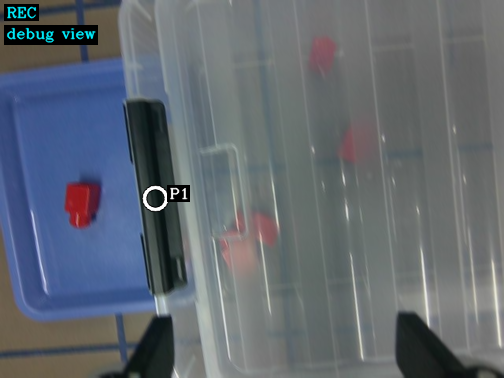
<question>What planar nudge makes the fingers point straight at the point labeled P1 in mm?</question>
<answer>102 millimetres left and 32 millimetres up to line up with the point labeled P1.</answer>
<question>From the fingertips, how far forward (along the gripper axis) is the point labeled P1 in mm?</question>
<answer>Approx. 169 millimetres.</answer>
